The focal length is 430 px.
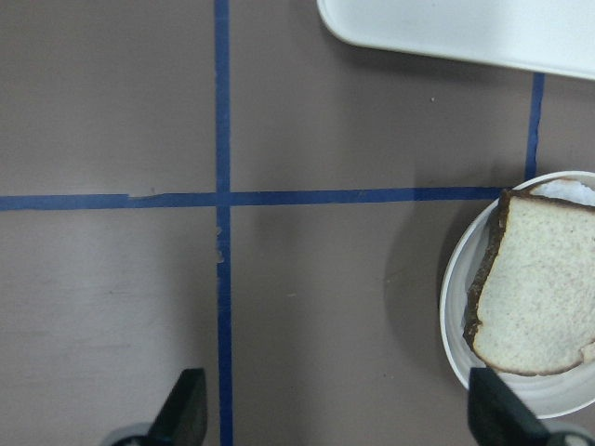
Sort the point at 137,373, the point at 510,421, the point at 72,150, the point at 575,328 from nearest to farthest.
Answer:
1. the point at 510,421
2. the point at 72,150
3. the point at 137,373
4. the point at 575,328

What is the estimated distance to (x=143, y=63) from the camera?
274mm

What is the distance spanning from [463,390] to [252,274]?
7.79 inches

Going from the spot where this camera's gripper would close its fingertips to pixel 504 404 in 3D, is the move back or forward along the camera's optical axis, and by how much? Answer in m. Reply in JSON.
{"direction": "back", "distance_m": 0.040}

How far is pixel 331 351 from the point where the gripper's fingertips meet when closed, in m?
0.17

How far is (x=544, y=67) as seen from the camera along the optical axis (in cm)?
31.5

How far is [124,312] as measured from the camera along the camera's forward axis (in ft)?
0.97

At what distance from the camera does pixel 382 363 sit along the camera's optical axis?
0.33 metres

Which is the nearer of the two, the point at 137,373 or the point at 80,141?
the point at 80,141

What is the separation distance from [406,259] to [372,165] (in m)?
0.08

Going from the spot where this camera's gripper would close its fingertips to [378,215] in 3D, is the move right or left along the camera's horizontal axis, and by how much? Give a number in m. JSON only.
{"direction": "right", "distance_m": 0.045}

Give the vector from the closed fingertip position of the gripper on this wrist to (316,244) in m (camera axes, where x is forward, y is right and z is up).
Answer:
(0.150, -0.001, 0.042)

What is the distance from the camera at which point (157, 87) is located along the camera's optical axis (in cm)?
27.7

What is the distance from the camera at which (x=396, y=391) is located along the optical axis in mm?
338

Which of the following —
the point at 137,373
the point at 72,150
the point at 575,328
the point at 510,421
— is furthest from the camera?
the point at 575,328

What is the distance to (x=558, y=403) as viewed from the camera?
34.9cm

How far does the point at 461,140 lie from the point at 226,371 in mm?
241

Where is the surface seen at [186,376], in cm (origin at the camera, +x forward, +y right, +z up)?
(13.9, -3.7, -5.0)

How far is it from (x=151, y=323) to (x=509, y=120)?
29.9 centimetres

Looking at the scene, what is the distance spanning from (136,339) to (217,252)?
8.3 cm

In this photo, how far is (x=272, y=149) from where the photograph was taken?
0.29 meters

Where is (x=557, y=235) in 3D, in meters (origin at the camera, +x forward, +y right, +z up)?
(0.308, 0.183, -0.010)

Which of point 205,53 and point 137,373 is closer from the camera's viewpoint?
point 205,53

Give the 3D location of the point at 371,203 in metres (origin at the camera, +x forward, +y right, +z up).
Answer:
(0.312, 0.051, 0.013)

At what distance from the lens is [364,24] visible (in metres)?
0.29

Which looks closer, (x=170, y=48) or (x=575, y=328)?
(x=170, y=48)

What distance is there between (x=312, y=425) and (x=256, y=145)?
0.22 metres
